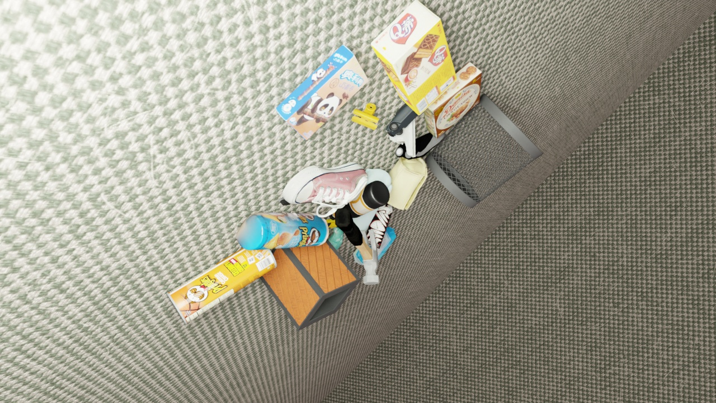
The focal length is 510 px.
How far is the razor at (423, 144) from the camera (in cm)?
126.9
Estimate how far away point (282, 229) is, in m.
1.041
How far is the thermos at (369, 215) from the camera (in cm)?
127.4
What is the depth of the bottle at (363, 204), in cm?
120.2
